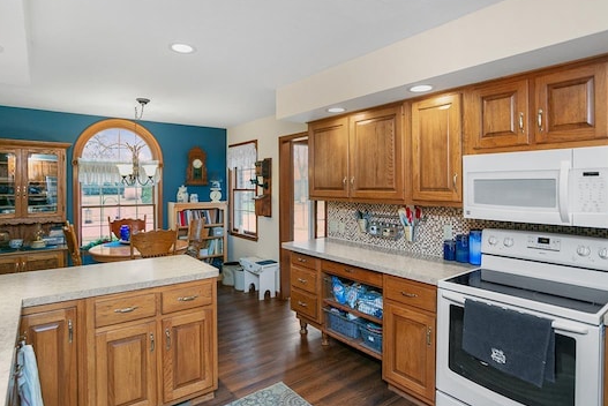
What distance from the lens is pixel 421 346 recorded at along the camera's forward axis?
2.37 meters

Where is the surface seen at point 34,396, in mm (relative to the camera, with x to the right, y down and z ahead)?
(-1220, 872, 1664)

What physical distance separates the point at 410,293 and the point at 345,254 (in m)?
0.76

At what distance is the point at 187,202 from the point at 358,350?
12.1 feet

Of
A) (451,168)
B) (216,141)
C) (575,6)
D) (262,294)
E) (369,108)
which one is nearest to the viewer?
(575,6)

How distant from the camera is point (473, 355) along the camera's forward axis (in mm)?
1995

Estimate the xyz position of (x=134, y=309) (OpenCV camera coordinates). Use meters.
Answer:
(-1.02, 0.64, 2.19)

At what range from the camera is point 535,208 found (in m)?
2.04

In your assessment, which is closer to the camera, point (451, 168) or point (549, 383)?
point (549, 383)

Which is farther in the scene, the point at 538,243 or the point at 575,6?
the point at 538,243

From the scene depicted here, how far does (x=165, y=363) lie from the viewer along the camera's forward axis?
7.60 ft

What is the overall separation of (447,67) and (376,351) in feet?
6.94

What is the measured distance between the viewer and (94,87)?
3557 millimetres

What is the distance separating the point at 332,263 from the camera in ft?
10.1

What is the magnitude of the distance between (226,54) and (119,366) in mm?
2194

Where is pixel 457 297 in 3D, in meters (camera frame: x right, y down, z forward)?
(0.90, 0.55, 2.09)

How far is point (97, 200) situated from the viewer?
203 inches

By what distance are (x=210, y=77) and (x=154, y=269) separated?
177 centimetres

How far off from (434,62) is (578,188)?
108 cm

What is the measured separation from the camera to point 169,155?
18.5 ft

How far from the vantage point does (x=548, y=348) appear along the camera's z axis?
169 centimetres

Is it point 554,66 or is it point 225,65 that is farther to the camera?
point 225,65

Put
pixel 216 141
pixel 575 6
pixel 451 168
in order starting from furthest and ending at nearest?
pixel 216 141 > pixel 451 168 > pixel 575 6
